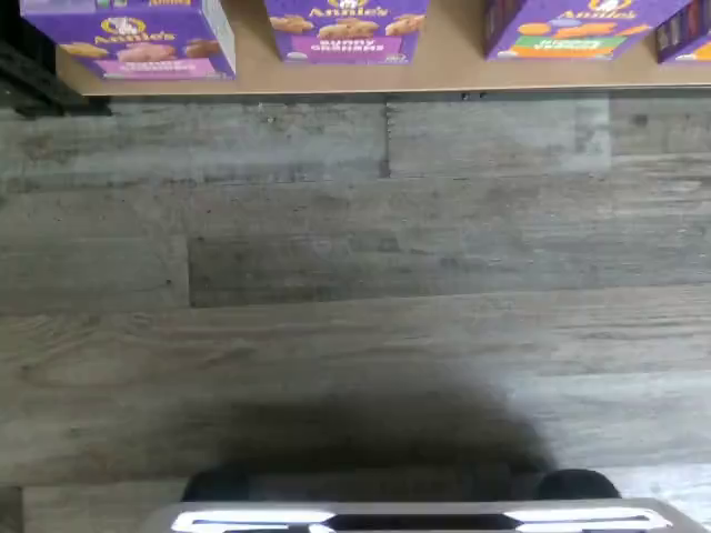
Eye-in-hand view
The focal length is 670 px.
| range to pixel (482, 283) | 0.79 m |
| measured depth of pixel (177, 96) | 0.79 m |
| distance pixel (500, 40) to pixel (394, 239) | 0.25 m |
| distant one of pixel (500, 40), pixel (177, 301) | pixel (177, 301) |
